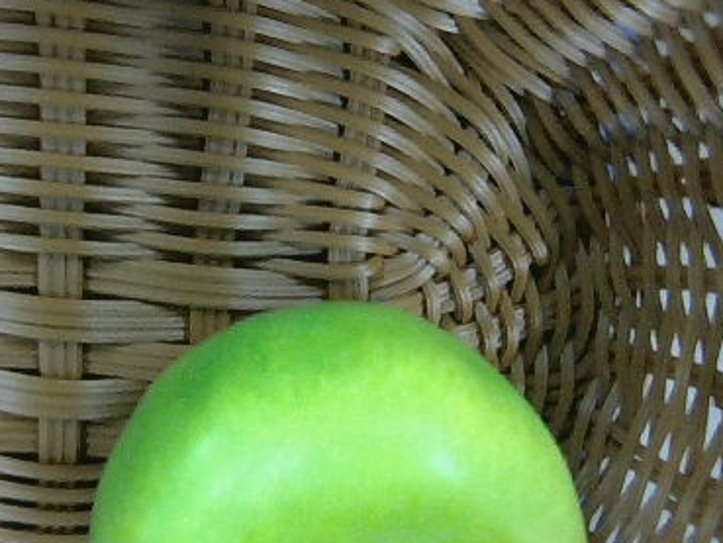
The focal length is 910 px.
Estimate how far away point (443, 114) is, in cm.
19.3
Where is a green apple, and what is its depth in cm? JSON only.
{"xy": [337, 520], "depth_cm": 13.7}
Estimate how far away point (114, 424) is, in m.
0.195
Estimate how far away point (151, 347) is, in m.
0.191
